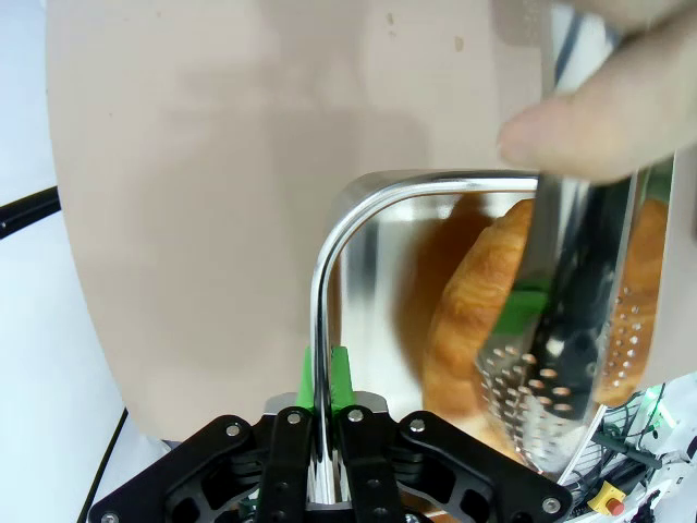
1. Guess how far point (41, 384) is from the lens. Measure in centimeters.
Approximately 68.8 centimeters.
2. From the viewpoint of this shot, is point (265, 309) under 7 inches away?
No.
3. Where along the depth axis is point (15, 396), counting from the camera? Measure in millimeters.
Approximately 587 millimeters.
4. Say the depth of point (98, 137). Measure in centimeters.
Approximately 29.3 centimeters.
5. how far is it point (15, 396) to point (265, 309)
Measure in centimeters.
Approximately 67.9 centimeters.
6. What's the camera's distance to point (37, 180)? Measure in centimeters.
Approximately 70.0 centimeters.
